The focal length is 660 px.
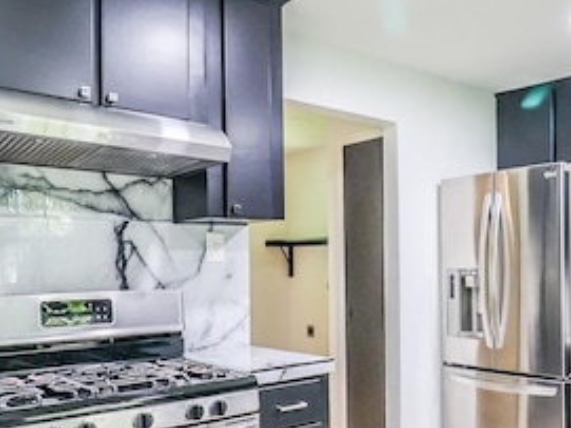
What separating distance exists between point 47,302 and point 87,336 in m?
0.19

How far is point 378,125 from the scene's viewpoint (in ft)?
12.8

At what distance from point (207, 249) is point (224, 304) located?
0.26 m

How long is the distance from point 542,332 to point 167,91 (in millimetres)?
2157

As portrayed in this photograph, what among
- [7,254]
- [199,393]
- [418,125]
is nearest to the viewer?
[199,393]

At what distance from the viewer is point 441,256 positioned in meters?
3.89

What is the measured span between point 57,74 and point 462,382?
259 centimetres

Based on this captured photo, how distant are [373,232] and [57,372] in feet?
6.73

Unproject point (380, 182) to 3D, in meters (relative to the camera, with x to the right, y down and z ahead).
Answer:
(0.58, -0.19, 3.97)

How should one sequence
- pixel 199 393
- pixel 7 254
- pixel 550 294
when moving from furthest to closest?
pixel 550 294, pixel 7 254, pixel 199 393

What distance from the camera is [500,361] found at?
11.4 feet

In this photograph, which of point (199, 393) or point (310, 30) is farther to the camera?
point (310, 30)

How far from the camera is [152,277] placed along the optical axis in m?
2.92

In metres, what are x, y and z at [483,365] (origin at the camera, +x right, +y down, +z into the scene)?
(1.12, 0.86, 3.58)

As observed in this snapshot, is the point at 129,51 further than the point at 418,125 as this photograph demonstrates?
No

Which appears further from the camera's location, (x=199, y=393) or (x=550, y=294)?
(x=550, y=294)

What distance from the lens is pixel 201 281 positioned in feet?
9.96

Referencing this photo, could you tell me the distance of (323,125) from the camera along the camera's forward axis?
5195 millimetres

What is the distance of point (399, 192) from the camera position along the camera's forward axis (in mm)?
3818

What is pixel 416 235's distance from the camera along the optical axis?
386cm

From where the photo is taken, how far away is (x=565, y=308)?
322cm

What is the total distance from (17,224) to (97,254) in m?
0.29

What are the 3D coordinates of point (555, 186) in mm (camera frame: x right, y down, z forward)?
(1400, -150, 3286)
